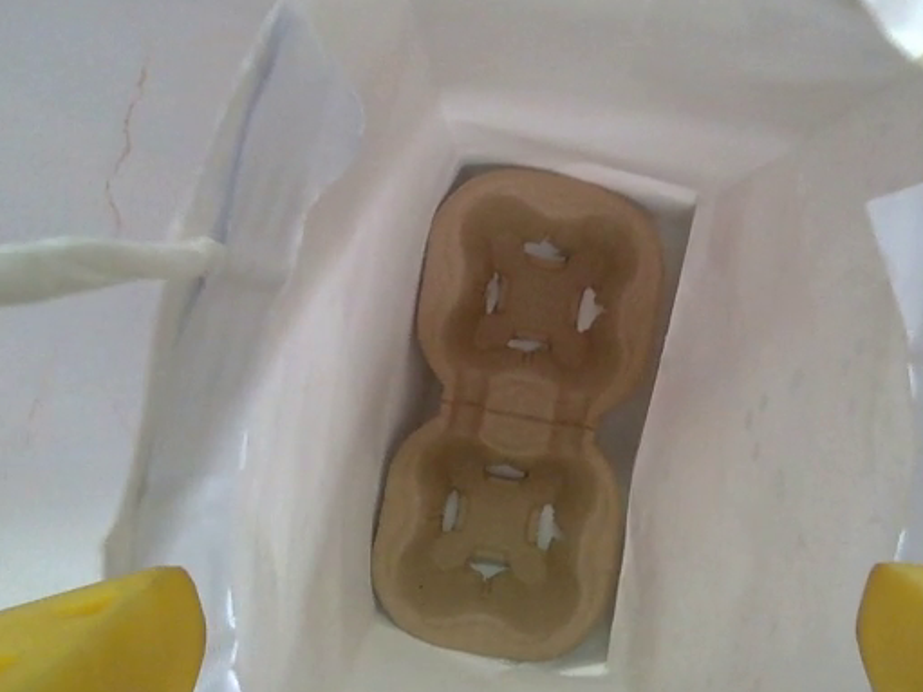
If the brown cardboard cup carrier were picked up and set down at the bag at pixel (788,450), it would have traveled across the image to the right.
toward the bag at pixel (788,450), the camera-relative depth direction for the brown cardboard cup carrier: closer
